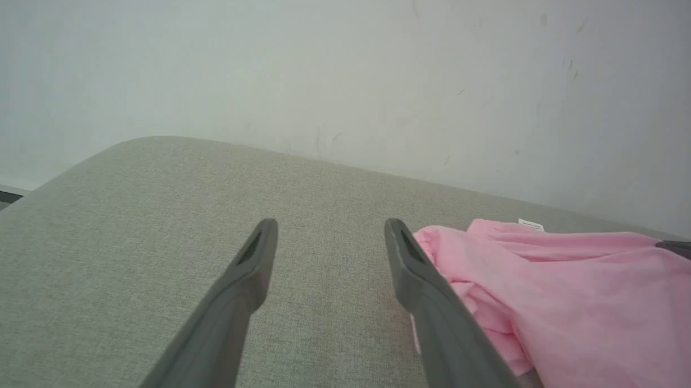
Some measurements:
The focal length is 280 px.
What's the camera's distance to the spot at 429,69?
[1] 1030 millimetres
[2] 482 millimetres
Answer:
2
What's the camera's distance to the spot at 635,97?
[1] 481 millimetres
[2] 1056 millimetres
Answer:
1
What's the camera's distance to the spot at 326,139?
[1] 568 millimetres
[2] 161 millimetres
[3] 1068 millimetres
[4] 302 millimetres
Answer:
1
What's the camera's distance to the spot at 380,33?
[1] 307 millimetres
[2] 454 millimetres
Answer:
2
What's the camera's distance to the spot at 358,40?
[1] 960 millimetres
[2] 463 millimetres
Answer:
2
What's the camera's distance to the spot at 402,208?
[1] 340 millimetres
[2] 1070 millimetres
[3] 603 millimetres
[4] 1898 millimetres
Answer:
1
